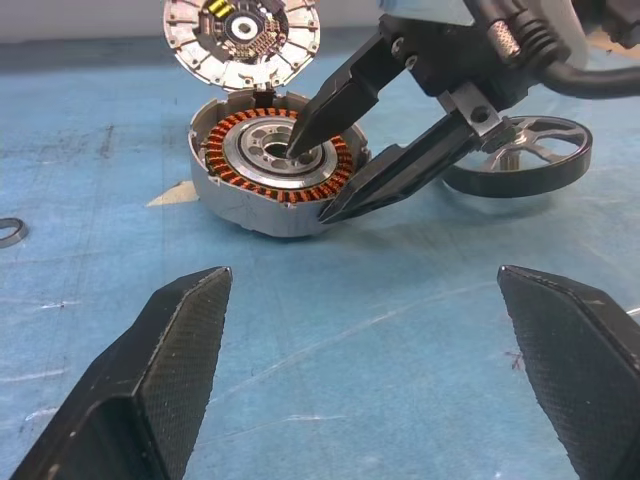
<question>checking depth order, the motor housing at (262, 170) or the spoked rotor at (525, 160) nearer the camera?</question>
<answer>The motor housing</answer>
<question>Depth to the spot at (51, 402), please. (in centimetres)</question>
<answer>Around 12.8 cm</answer>
<question>Under 51 cm from the camera, the lid at (243, 38)? Return a boolean.</question>
<answer>True</answer>
<question>Estimate the camera's range to the spot at (612, 260). (in centimetres)</question>
<answer>Around 18.7 cm</answer>
